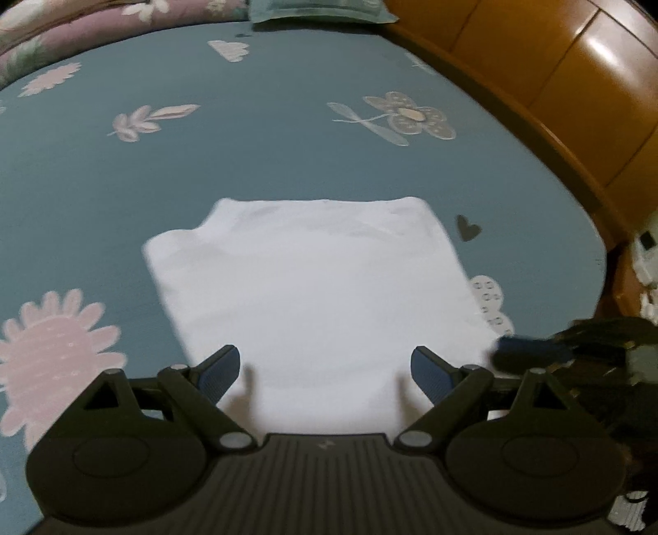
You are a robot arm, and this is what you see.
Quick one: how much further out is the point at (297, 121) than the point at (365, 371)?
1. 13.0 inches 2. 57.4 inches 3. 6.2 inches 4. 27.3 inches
3.
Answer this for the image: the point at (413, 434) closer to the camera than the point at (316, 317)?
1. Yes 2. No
1.
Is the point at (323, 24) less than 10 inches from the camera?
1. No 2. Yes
1.
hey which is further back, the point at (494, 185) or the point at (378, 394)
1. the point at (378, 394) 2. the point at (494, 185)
2.
